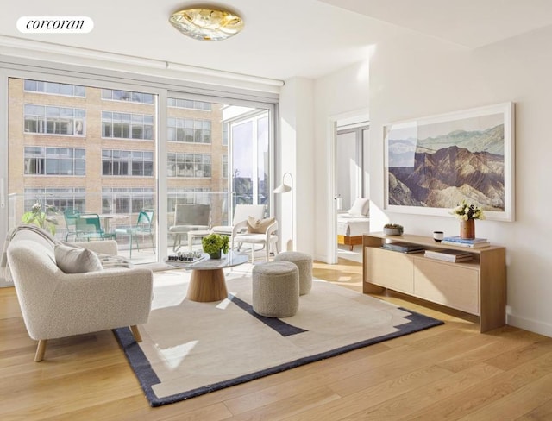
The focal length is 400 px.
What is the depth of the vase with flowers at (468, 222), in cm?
340.8
